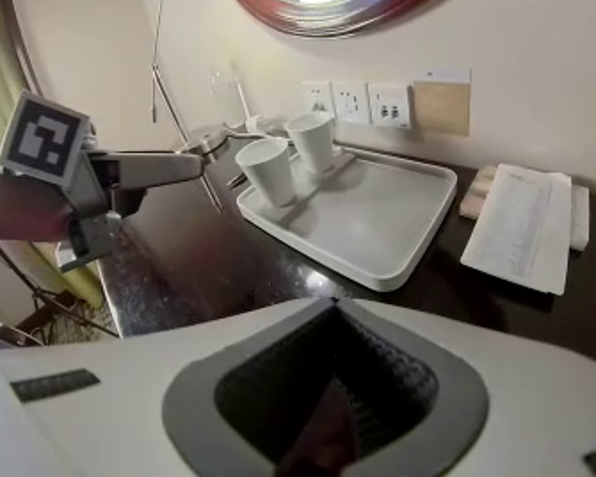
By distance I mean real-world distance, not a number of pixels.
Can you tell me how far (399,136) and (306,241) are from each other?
0.946ft

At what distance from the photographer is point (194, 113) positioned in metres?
1.182

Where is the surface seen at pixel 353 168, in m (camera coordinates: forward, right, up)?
(0.469, 0.100, 0.126)

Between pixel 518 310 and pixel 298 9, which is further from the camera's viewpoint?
pixel 298 9

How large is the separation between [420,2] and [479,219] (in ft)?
1.070

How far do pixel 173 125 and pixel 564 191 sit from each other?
5.060 feet

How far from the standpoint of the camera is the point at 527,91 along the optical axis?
9.97 inches

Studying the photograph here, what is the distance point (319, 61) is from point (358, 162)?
247 millimetres

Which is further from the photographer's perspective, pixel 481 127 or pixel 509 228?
pixel 481 127

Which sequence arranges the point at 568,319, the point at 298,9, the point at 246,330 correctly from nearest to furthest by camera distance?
the point at 246,330 → the point at 568,319 → the point at 298,9

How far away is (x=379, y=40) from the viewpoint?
0.361 meters

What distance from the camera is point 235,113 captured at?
32.08 inches

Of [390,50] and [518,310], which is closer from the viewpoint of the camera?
[518,310]

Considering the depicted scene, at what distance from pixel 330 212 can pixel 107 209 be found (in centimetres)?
28.8

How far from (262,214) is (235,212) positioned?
7.6cm

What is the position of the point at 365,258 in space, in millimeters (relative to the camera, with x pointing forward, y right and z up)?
(333, 83, -27)

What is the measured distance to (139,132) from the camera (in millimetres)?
1187

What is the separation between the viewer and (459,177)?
1.287ft

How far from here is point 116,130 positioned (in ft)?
3.657

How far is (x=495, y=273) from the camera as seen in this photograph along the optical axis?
9.82 inches

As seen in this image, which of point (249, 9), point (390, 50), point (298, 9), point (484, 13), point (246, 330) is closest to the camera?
point (246, 330)

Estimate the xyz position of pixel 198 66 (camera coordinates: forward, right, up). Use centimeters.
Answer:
(88.7, -41.9, 64.4)

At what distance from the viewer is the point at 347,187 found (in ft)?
1.431
